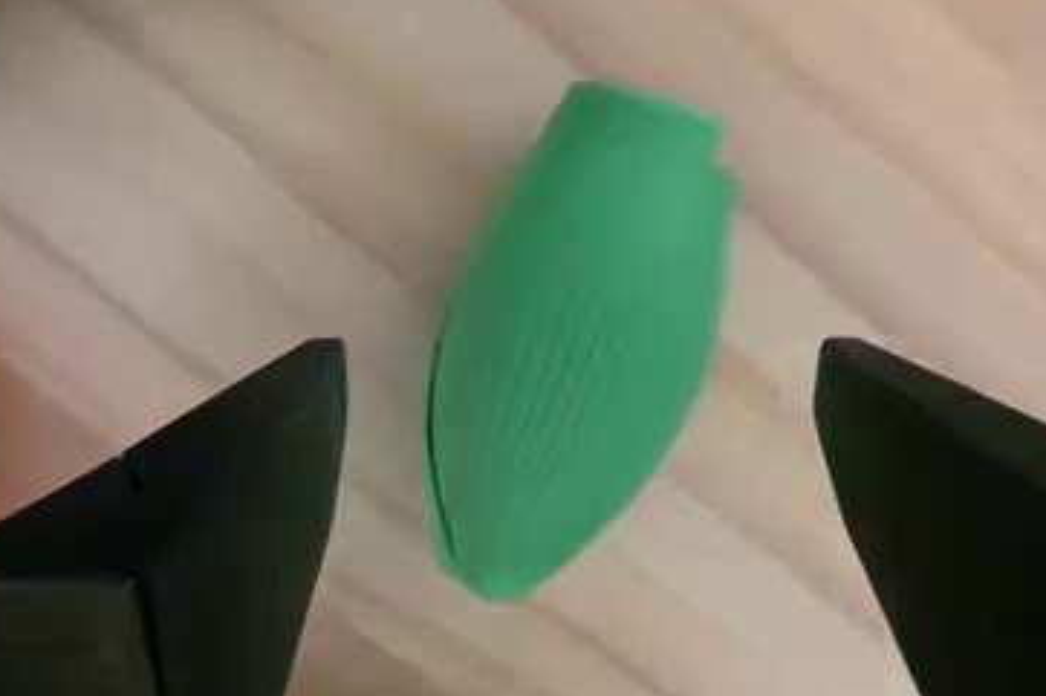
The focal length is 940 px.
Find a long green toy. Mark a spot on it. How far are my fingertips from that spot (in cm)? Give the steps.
Where the fingertips would meet: pixel (599, 372), depth ≈ 10.9 cm
Long green toy: pixel (576, 376), depth ≈ 14.3 cm
Ahead = object depth - fingertip depth = 14.3 - 10.9 = 3.4 cm
Right of the fingertips ≈ 0.0 cm
Down from the fingertips ≈ 0.7 cm
Total distance = √(ahead² + right² + down²) = √(3.4² + 0.0² + 0.7²) = 3.5 cm
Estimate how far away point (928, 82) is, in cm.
19.1
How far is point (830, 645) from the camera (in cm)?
19.4
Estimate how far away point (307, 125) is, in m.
0.181
